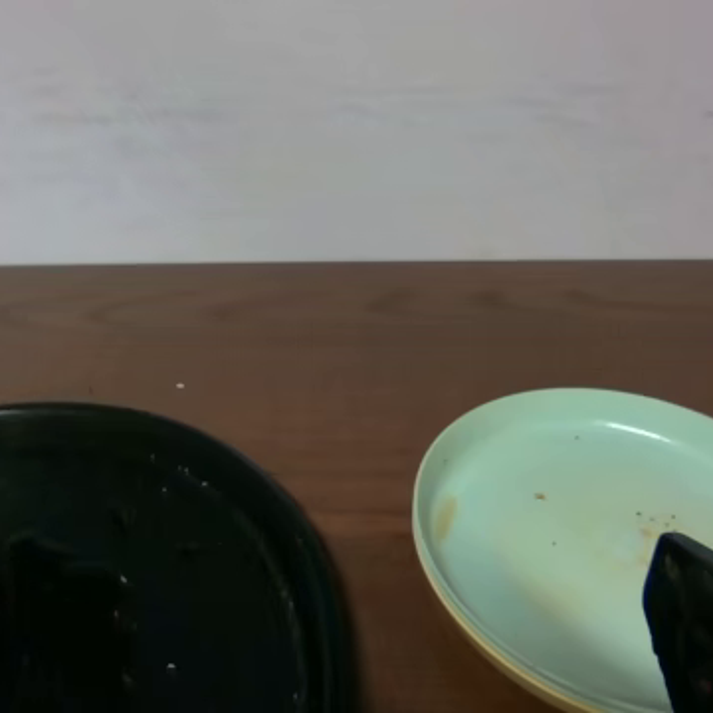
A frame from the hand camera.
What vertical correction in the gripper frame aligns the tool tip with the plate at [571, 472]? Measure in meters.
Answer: 0.13 down
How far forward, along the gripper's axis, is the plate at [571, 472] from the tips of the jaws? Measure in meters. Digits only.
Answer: 0.22
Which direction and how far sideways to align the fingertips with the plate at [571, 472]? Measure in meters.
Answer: 0.13 to the right
